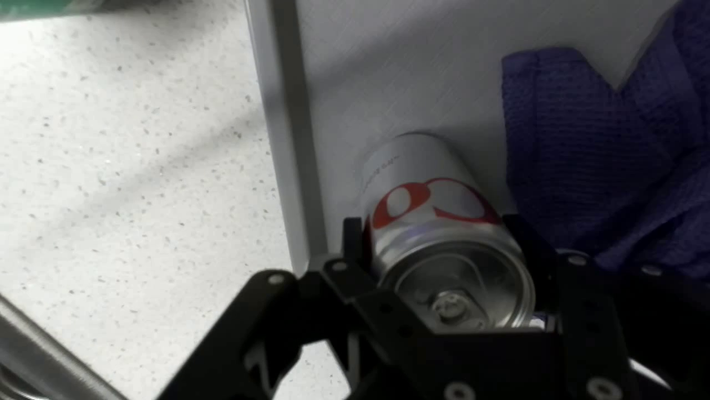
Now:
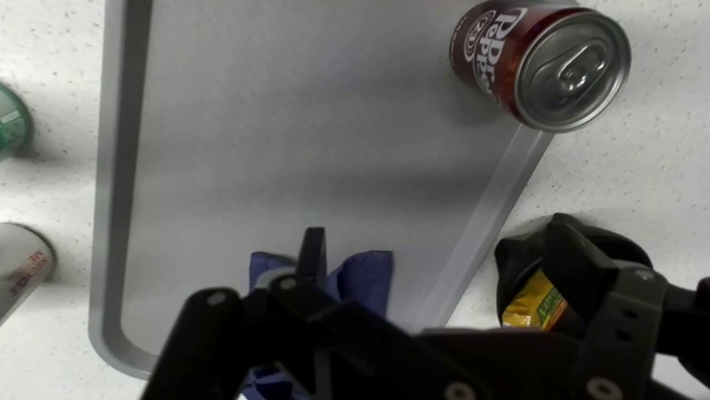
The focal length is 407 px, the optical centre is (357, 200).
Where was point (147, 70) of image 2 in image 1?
out of view
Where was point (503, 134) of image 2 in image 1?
out of view
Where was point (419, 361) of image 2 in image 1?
on the gripper
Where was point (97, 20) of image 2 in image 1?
out of view
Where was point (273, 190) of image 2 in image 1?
out of view
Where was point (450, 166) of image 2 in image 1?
out of view
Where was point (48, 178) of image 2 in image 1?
[206, 51]
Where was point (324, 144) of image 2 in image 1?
out of view
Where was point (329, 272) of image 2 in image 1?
[659, 75]
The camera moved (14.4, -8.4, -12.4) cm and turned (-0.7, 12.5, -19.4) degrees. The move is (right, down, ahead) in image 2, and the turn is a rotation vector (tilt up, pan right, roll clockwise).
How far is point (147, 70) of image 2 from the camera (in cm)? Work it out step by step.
Same point in image 1: out of view, so can't triangulate
Estimated depth ≈ 27.3 cm
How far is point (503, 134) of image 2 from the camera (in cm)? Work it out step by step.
Same point in image 1: out of view, so can't triangulate
Estimated depth ≈ 31.3 cm
